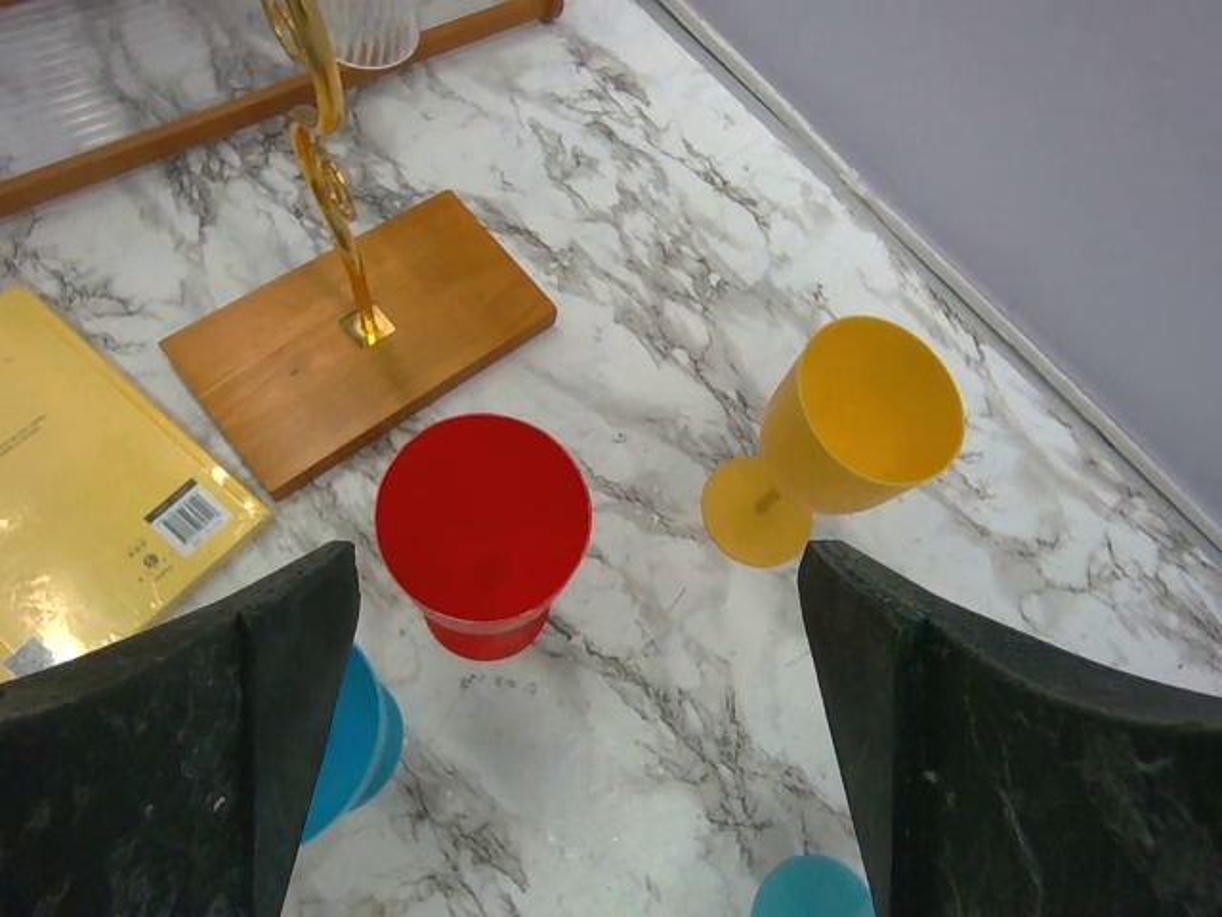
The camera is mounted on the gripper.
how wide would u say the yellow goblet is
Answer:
Roughly 72 mm
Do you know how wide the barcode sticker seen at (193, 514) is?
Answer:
Roughly 33 mm
